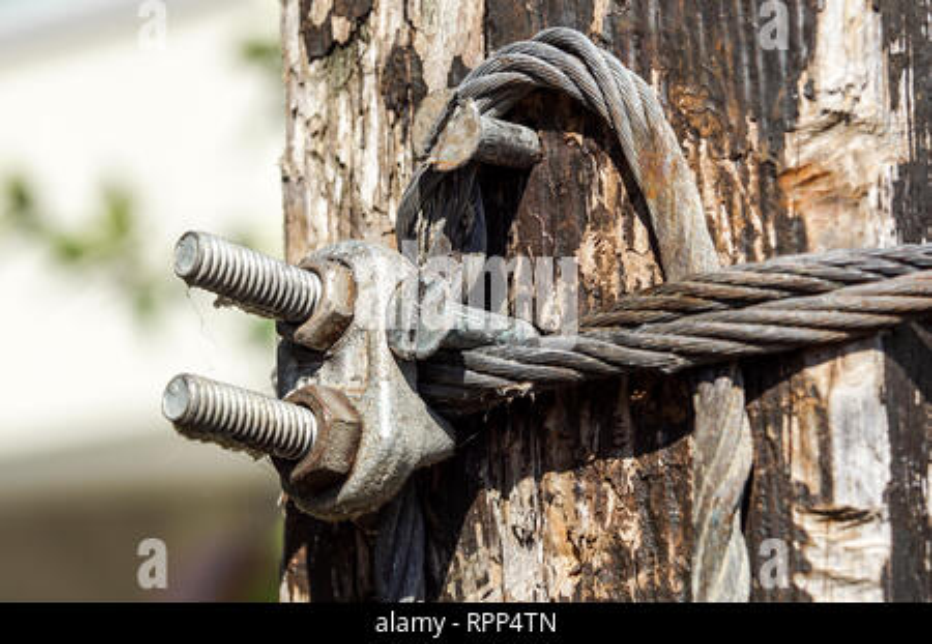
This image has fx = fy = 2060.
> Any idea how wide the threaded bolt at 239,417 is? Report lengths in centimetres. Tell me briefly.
About 1.1 centimetres, judging by the image.
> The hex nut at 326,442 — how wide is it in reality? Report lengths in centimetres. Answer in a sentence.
I'd estimate 1.7 centimetres.
